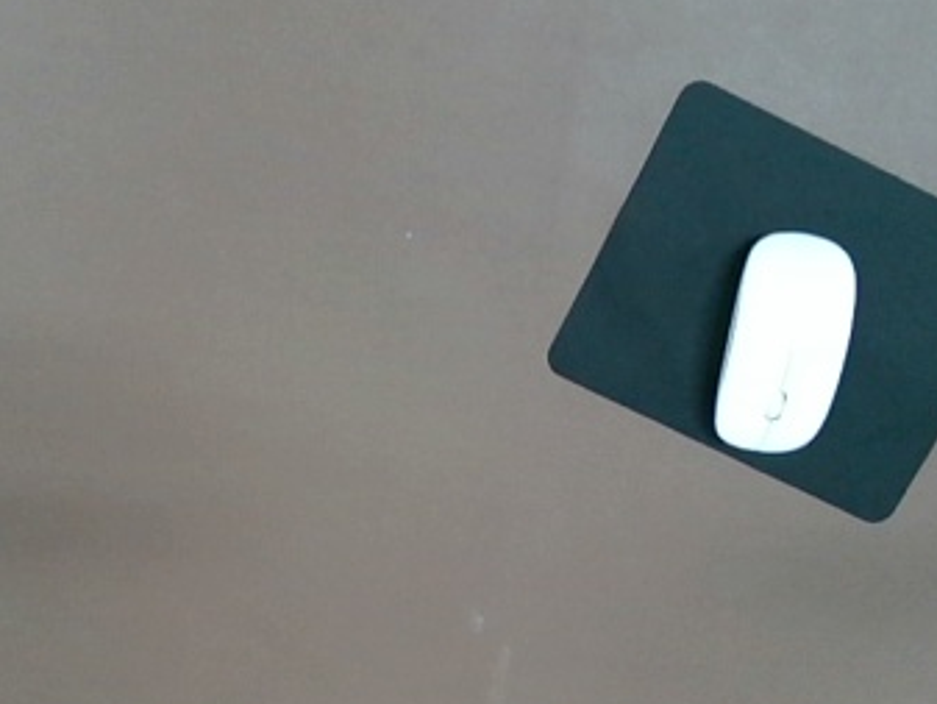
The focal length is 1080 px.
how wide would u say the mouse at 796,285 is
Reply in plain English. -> Just about 59 millimetres.
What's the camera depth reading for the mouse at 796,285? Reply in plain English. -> The depth is 529 millimetres.
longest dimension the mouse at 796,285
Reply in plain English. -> That's around 111 millimetres.
